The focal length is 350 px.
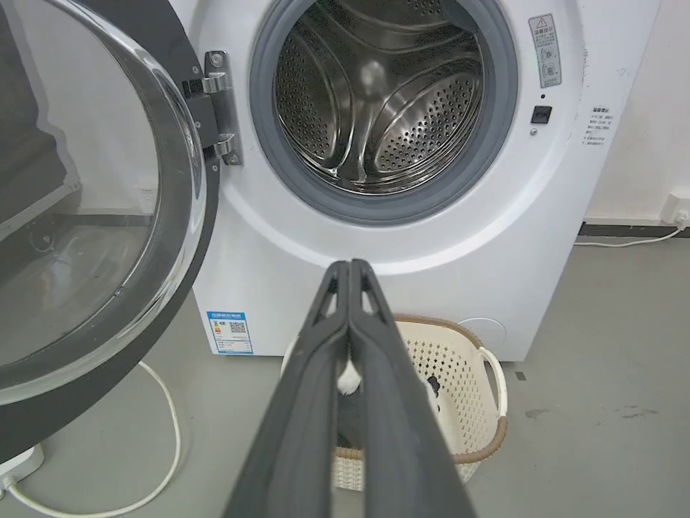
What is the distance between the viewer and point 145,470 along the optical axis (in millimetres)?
542

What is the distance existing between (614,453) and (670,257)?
0.781 meters

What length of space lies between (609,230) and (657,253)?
14.8 cm

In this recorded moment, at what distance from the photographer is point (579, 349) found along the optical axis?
0.725 meters

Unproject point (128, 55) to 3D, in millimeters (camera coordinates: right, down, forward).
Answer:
(-159, -148, 252)

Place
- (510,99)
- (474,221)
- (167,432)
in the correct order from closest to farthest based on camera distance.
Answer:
(510,99) → (474,221) → (167,432)

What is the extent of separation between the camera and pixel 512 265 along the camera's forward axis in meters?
0.537

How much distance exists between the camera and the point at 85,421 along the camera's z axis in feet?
2.007

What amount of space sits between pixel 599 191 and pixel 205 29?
3.654 feet

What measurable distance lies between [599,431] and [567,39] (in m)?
0.611

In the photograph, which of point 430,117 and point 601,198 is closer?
point 430,117

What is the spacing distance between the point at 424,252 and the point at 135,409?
572 millimetres

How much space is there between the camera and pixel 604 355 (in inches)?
28.00

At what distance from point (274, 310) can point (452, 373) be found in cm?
32.4

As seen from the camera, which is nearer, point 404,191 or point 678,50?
point 404,191

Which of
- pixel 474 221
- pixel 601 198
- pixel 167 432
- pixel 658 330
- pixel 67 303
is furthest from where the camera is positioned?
pixel 601 198

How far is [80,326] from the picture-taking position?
341 millimetres

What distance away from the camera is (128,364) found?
1.284 ft

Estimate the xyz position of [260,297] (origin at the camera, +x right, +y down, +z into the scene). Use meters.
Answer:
(-0.143, 0.065, 0.600)

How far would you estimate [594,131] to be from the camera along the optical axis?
1.373 ft

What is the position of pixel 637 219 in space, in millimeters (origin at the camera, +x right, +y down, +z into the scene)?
(929, -126, 1052)

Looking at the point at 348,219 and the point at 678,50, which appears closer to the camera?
the point at 348,219

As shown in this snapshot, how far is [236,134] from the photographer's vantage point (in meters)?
0.466
